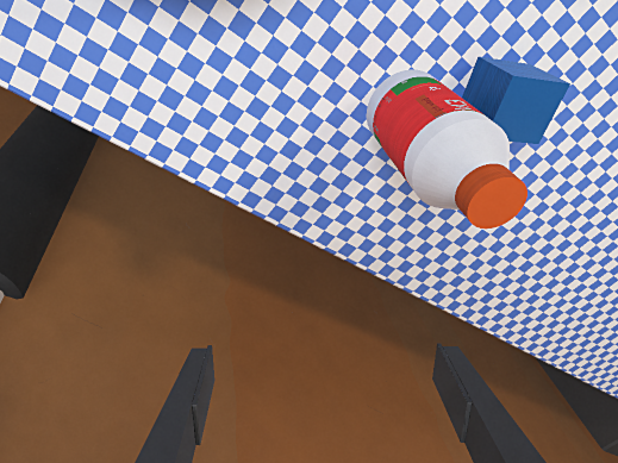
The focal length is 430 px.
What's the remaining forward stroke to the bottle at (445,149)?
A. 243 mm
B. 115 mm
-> B. 115 mm
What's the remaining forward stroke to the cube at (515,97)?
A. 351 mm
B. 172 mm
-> B. 172 mm
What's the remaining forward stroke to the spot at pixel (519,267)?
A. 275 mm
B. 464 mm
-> A. 275 mm
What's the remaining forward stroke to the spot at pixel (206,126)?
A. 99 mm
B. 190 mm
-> B. 190 mm
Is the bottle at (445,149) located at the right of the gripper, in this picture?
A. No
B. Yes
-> B. Yes
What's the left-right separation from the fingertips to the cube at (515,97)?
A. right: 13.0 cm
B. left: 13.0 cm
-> A. right: 13.0 cm
